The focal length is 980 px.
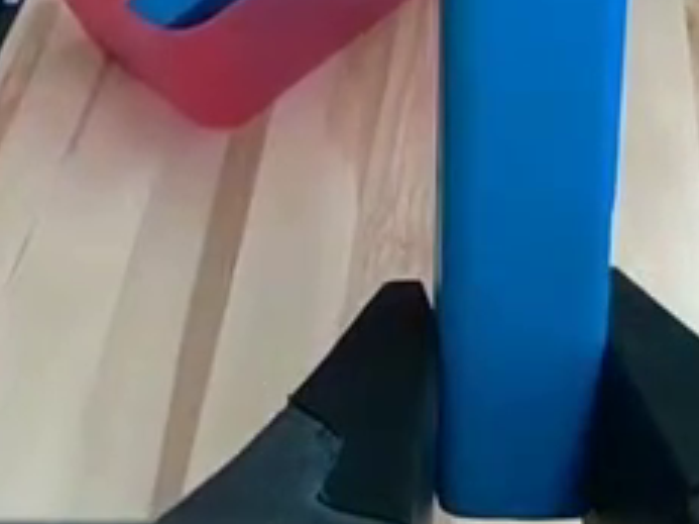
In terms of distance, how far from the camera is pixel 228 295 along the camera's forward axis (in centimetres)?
37.2

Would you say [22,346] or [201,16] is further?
[201,16]

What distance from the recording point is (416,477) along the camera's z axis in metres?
0.07

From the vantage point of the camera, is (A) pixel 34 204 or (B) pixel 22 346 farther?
(A) pixel 34 204

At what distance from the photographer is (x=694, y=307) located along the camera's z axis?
34.5 centimetres

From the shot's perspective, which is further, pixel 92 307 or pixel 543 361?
pixel 92 307

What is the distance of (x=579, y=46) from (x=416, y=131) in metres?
0.33

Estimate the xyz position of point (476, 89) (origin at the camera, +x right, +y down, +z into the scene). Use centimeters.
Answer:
(1.1, -1.4, 8.0)

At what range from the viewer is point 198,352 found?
1.183ft

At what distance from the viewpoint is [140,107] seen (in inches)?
17.04

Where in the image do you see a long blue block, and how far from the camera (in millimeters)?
[540, 31], 78 millimeters

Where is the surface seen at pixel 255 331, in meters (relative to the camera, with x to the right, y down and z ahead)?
(-0.034, 0.024, 0.362)

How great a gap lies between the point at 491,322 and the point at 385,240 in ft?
0.96

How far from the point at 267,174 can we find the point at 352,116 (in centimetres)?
4.5

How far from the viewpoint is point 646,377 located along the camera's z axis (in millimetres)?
80

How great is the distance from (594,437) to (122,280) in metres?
0.32

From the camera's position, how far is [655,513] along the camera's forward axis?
71 mm

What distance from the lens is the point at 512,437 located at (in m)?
0.09
